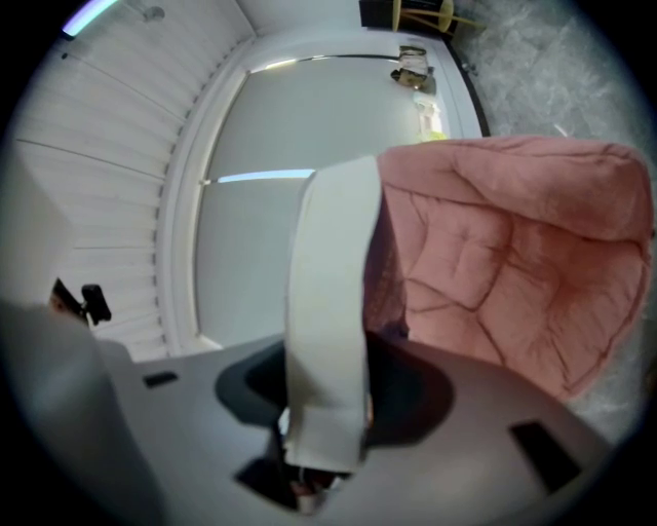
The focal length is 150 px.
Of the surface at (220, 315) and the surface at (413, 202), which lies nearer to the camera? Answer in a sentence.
Of the surface at (220, 315) and the surface at (413, 202), the camera is closer to the surface at (413, 202).
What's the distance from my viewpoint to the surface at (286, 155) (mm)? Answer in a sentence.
The camera depth at the surface at (286, 155) is 1062 mm.
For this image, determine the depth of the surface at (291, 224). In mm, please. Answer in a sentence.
In this image, the depth of the surface at (291, 224) is roughly 1088 mm.
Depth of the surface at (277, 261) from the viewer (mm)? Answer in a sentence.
The depth of the surface at (277, 261) is 1126 mm.
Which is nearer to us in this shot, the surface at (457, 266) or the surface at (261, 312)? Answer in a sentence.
Of the two, the surface at (457, 266) and the surface at (261, 312), the one nearest the camera is the surface at (457, 266).
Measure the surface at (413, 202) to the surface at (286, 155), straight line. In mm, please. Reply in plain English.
Straight-line distance, the surface at (413, 202) to the surface at (286, 155): 1053 mm.
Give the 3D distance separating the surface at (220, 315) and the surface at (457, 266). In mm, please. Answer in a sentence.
In the real scene, the surface at (220, 315) and the surface at (457, 266) are separated by 1833 mm, point to point.
